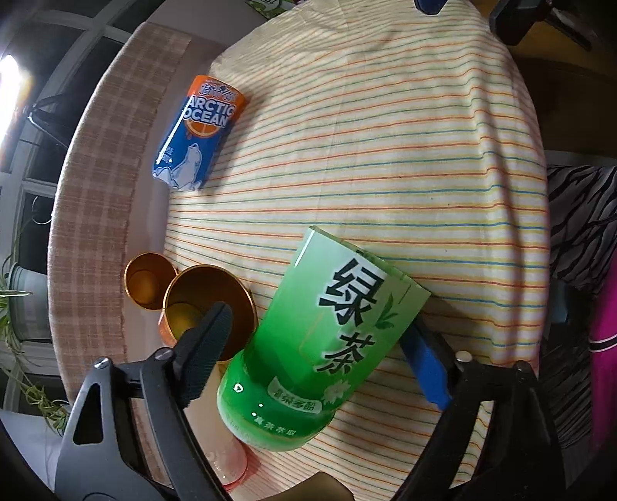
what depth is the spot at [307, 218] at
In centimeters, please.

Roughly 15.9 centimeters from the viewpoint.

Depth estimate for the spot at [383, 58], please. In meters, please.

Depth: 0.135 meters.

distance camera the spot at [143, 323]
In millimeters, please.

Around 290 millimeters.

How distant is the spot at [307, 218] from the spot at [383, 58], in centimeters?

Around 14.2 centimeters, point to point.

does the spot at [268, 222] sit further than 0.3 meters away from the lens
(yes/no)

no

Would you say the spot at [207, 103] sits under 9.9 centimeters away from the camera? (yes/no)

no

